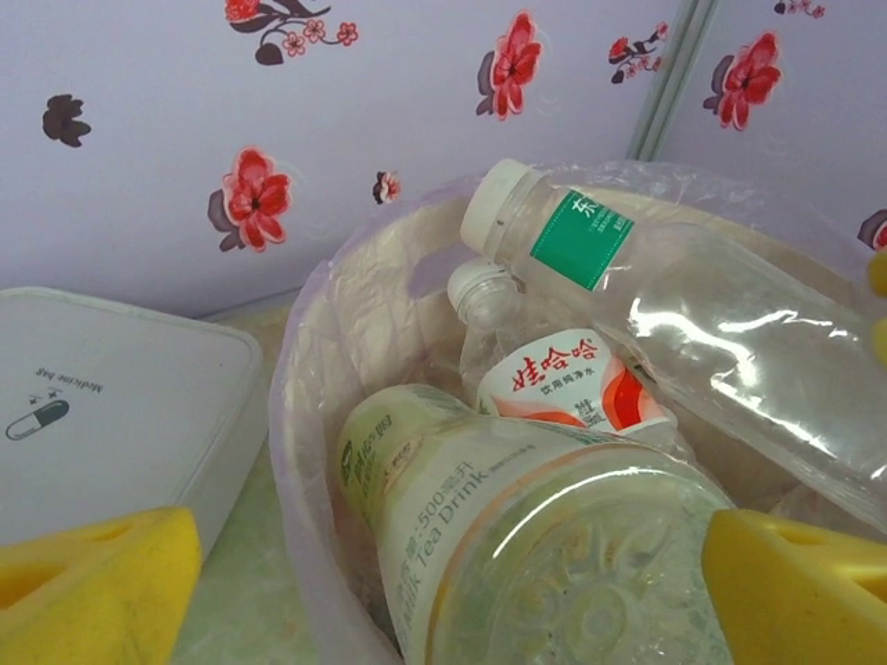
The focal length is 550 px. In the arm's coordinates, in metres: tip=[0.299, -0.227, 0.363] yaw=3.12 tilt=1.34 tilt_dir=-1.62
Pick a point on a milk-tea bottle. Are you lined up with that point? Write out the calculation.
Milk-tea bottle: at (528, 513)
Spot straight below the gripper: (437, 558)
Offset right in the picture ≈ 0.018 m
Offset up in the picture ≈ 0.005 m
Picture right, in the arm's axes = (cos(yaw), sin(yaw)) = (cos(3.12), sin(3.12)) = (-1.000, 0.022)
Picture up, in the arm's axes = (-sin(yaw), cos(yaw)) = (-0.022, -1.000)
Move = offset right × picture right + offset up × picture up = 0.018 × (-1.000, 0.022) + 0.005 × (-0.022, -1.000) = (-0.018, -0.005) m
Goal = tip + move = (0.299, -0.227) + (-0.018, -0.005) = (0.281, -0.232) m
Distance to move = √((-0.018)² + (-0.005)²) = 0.019 m
Lined up (within 0.02 m)? 0.019 < 0.02, so yes
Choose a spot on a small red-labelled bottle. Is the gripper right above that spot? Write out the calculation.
Small red-labelled bottle: at (568, 389)
Spot straight below the gripper: (437, 558)
Offset right in the picture ≈ 0.048 m
Offset up in the picture ≈ 0.080 m
Picture right, in the arm's axes = (cos(yaw), sin(yaw)) = (cos(3.12), sin(3.12)) = (-1.000, 0.022)
Picture up, in the arm's axes = (-sin(yaw), cos(yaw)) = (-0.022, -1.000)
Move = offset right × picture right + offset up × picture up = 0.048 × (-1.000, 0.022) + 0.080 × (-0.022, -1.000) = (-0.050, -0.079) m
Goal = tip + move = (0.299, -0.227) + (-0.050, -0.079) = (0.249, -0.306) m
Distance to move = √((-0.050)² + (-0.079)²) = 0.093 m
Lined up (within 0.02 m)? 0.093 ≥ 0.02, so no
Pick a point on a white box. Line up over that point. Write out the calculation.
White box: at (111, 402)
Spot straight below the gripper: (437, 558)
Offset right in the picture ≈ -0.226 m
Offset up in the picture ≈ 0.205 m
Picture right, in the arm's axes = (cos(yaw), sin(yaw)) = (cos(3.12), sin(3.12)) = (-1.000, 0.022)
Picture up, in the arm's axes = (-sin(yaw), cos(yaw)) = (-0.022, -1.000)
Move = offset right × picture right + offset up × picture up = -0.226 × (-1.000, 0.022) + 0.205 × (-0.022, -1.000) = (0.221, -0.210) m
Goal = tip + move = (0.299, -0.227) + (0.221, -0.210) = (0.520, -0.437) m
Distance to move = √(0.221² + (-0.210)²) = 0.305 m
Lined up before the move (within 0.02 m)? 0.305 ≥ 0.02, so no
